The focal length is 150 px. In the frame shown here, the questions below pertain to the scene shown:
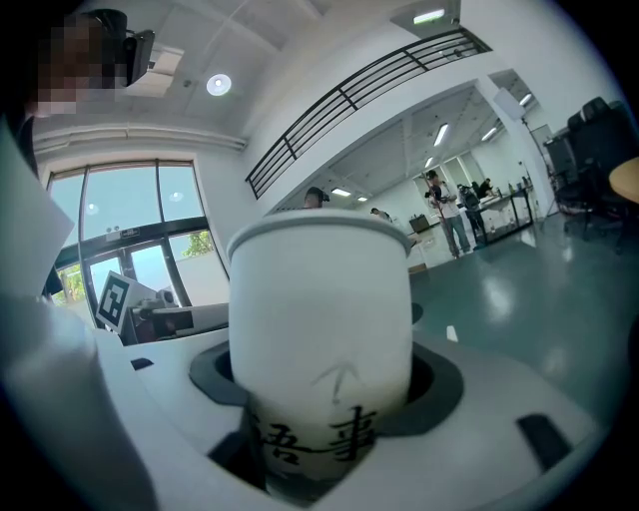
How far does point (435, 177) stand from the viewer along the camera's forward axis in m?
1.96

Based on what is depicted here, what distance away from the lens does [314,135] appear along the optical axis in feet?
8.03

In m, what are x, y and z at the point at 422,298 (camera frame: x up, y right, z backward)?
(-0.492, 1.108, -1.437)

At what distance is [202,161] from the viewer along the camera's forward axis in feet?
8.86

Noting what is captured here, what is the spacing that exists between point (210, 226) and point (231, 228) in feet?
1.51

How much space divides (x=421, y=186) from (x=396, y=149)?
345.6cm

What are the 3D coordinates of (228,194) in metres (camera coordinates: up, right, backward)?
(1.405, -2.186, -3.086)

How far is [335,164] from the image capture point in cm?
299.3

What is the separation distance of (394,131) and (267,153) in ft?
9.24

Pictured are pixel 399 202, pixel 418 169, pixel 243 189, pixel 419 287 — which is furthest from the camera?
pixel 399 202

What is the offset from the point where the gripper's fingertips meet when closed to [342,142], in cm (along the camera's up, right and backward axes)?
(186.3, 35.6, -200.3)

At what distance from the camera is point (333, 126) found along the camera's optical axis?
223.6 cm

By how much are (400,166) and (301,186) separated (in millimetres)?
3719

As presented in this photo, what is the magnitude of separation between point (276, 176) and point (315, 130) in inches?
51.89

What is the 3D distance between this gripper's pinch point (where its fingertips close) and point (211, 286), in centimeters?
344.2

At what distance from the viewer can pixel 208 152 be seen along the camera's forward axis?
286.6 centimetres

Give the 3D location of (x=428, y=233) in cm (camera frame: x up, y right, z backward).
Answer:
(85.0, 436.1, -536.3)

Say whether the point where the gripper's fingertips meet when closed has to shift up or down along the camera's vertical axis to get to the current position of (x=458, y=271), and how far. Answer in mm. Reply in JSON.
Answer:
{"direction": "down", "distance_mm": 166}

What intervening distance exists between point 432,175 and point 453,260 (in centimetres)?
140.8

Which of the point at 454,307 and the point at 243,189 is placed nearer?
the point at 454,307

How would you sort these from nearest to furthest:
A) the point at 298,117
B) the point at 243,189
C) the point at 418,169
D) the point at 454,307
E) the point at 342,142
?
the point at 454,307
the point at 342,142
the point at 298,117
the point at 243,189
the point at 418,169

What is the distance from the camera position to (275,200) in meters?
3.14

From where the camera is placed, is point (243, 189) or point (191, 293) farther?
point (243, 189)

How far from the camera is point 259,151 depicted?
10.759 ft

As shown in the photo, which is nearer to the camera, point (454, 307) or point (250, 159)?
point (454, 307)

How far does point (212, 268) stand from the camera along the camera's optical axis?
277.0 centimetres

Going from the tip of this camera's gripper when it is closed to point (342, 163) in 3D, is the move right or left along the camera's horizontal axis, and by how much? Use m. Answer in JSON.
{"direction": "right", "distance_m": 0.488}
